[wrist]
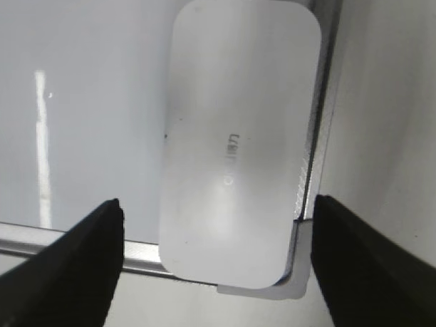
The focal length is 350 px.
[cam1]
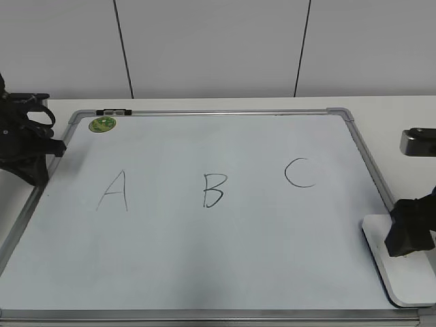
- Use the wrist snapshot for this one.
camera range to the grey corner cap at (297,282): 19.2cm
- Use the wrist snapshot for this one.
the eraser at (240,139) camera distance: 16.4cm
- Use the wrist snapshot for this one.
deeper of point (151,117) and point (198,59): point (151,117)
